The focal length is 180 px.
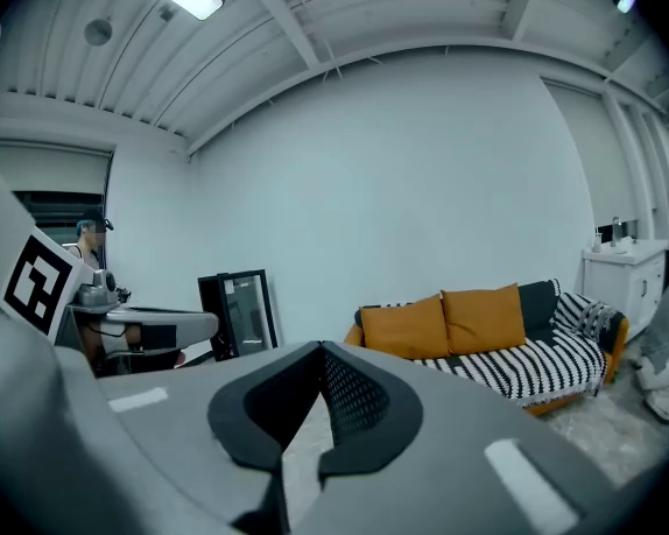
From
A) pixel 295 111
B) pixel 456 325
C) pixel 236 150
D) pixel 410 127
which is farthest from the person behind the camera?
pixel 236 150

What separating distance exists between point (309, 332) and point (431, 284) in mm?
1097

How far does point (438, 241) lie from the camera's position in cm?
112.0

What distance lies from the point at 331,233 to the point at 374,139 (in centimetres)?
81.9

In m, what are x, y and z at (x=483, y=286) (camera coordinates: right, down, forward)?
(1.051, 0.136, 1.046)

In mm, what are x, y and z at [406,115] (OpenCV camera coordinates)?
(567, -1159, 1054)

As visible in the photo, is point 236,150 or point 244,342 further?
point 236,150

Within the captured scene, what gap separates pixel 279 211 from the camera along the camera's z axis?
4.936ft

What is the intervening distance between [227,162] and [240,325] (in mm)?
1818

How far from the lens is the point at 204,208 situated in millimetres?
1875

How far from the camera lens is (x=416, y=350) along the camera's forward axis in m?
0.965

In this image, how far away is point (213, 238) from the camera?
1.853m

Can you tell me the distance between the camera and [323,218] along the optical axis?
1374 millimetres

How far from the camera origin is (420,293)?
120.2 cm

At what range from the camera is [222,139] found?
5.518ft

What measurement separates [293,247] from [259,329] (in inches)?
31.74

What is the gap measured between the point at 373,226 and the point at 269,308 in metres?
1.109

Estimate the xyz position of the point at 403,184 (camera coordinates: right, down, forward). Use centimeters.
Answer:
(49.9, -58.7, 114.7)

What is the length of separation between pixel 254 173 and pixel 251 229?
0.581 meters

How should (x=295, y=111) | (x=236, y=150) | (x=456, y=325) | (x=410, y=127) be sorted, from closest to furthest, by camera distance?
1. (x=456, y=325)
2. (x=410, y=127)
3. (x=295, y=111)
4. (x=236, y=150)

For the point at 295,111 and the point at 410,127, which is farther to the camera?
the point at 295,111

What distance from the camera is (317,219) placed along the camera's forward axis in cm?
139.2

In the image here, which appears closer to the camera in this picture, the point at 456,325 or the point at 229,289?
the point at 456,325
